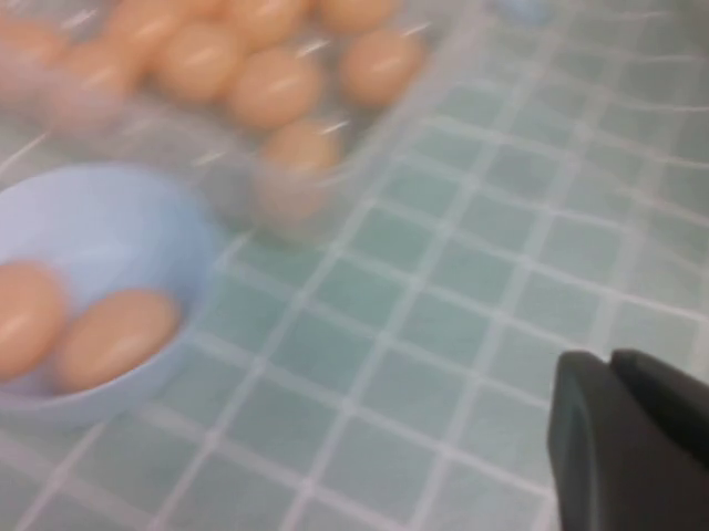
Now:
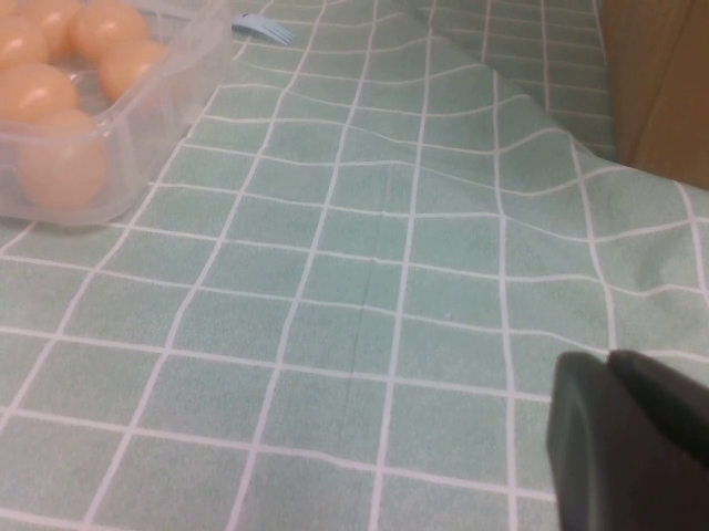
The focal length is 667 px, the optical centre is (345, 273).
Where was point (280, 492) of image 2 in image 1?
out of view
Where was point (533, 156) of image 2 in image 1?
out of view
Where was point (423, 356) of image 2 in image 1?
hidden
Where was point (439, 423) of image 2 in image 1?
out of view
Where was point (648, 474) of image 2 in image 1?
on the gripper
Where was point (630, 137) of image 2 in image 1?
out of view
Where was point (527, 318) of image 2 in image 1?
out of view
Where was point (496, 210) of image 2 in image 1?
out of view
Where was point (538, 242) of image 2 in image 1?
out of view
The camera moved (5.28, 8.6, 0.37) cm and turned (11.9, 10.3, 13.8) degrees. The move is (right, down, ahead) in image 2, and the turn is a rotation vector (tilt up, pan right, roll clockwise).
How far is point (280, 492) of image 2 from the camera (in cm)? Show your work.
Same point in image 1: out of view, so can't triangulate
Depth by eye ≈ 23.2 cm
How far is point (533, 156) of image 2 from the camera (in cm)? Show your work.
Same point in image 1: out of view, so can't triangulate
Depth by eye ≈ 38.3 cm
